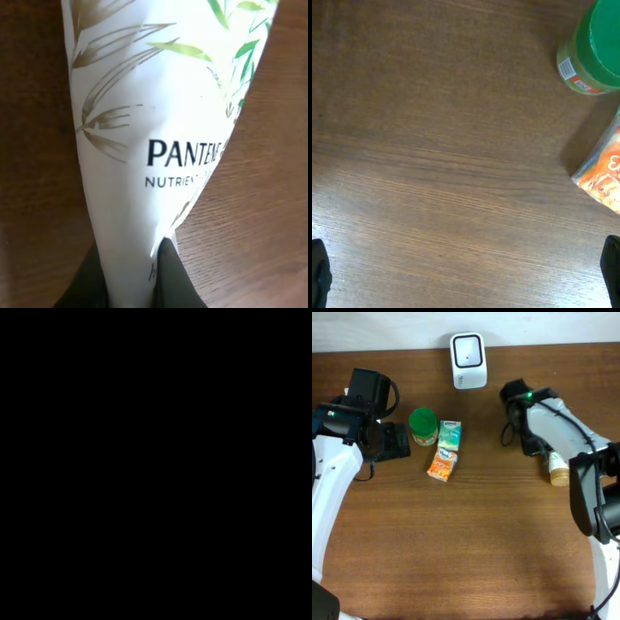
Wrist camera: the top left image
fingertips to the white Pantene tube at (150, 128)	50 millimeters
